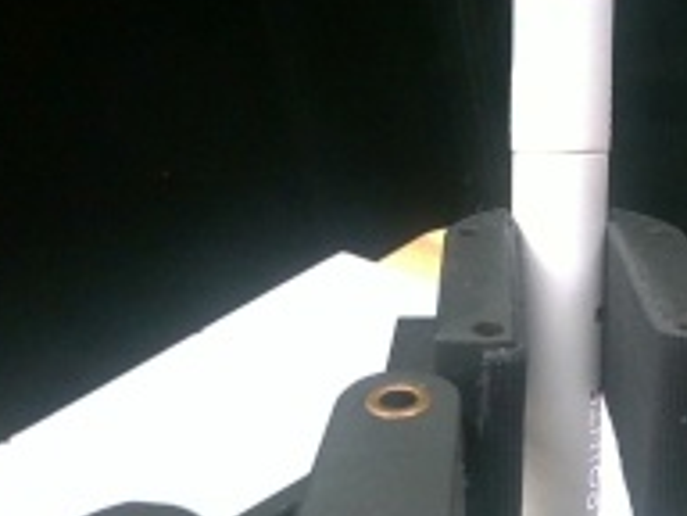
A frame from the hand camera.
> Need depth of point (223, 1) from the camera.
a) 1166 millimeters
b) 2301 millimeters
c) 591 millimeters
a
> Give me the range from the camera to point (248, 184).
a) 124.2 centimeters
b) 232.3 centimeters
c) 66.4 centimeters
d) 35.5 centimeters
a
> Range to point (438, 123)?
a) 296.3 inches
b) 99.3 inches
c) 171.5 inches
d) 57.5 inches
d
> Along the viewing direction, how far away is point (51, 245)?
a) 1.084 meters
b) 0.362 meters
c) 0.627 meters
a
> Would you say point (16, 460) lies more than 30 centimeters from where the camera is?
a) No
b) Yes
b
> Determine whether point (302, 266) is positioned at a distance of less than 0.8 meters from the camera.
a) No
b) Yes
a
